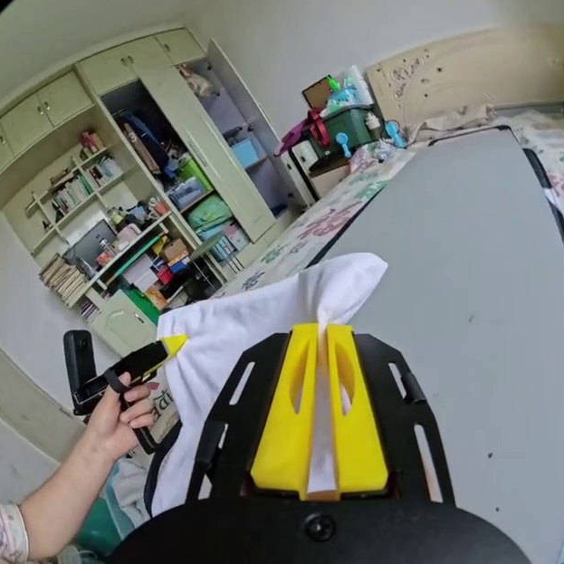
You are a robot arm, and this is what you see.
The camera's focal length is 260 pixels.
How far back from the lens is pixel [393, 308]? Use cm. Just the number.
Answer:
53.2
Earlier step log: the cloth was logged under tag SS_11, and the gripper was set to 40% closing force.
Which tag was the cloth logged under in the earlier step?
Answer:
The cloth was logged under tag SS_11.
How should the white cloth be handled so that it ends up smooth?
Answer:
Hold it by its edges and lay it down gently, without bunching it up.
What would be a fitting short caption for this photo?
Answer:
Handling fabric in a bedroom
Can you tell me which is farther away, pixel [115, 227] or pixel [344, 223]?
Answer:
pixel [115, 227]
camera to the grey board at [468, 253] distance pls
Use cm. Just the number.
Answer:
53.7
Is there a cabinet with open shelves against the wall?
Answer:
Yes, there is.
